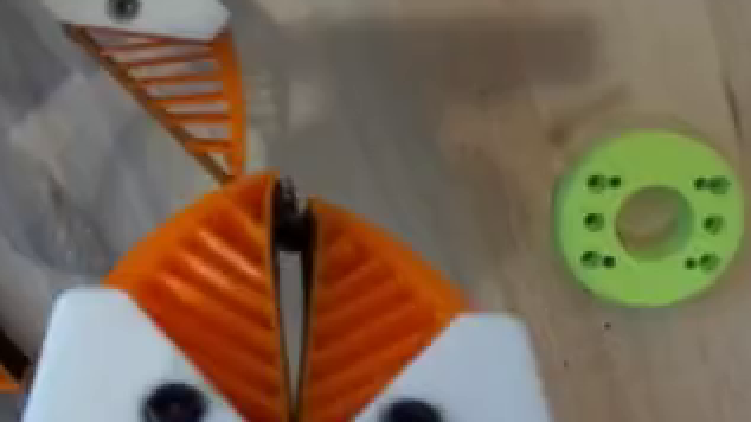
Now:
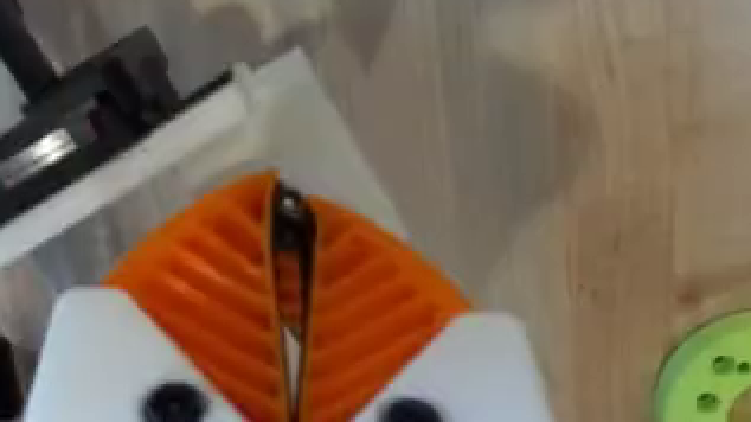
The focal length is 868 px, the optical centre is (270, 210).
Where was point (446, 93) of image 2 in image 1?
[303, 1]
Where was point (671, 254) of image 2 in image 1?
[530, 101]
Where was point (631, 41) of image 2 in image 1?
out of view
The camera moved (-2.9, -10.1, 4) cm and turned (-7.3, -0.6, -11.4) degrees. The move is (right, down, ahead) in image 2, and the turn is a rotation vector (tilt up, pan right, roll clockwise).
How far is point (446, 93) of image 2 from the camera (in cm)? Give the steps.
Same point in image 1: (303, 1)
Lens distortion: small
Corrected for the turn = (303, 1) rotated by (7.3, 0.6, 11.4) degrees = (367, -108)
Disparity in y = -108 − 93 = -201 px
Pixels from centre = -108 − 210 = -318 px
Depth = (focal length × move down − pixels from centre × move ahead) ÷ disparity = (868 × (-10.1) − (-318) × 4) ÷ (-201) = (-8766.8 − (-1272)) ÷ (-201) = -7494.8 ÷ (-201) = 37.3 cm
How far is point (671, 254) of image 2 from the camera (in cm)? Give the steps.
Same point in image 1: (530, 101)
Lens distortion: small
Corrected for the turn = (530, 101) rotated by (7.3, 0.6, 11.4) degrees = (573, 43)
Disparity in y = 43 − 254 = -211 px
Pixels from centre = 43 − 210 = -167 px
Depth = (focal length × move down − pixels from centre × move ahead) ÷ disparity = (868 × (-10.1) − (-167) × 4) ÷ (-211) = (-8766.8 − (-668)) ÷ (-211) = -8098.8 ÷ (-211) = 38.4 cm
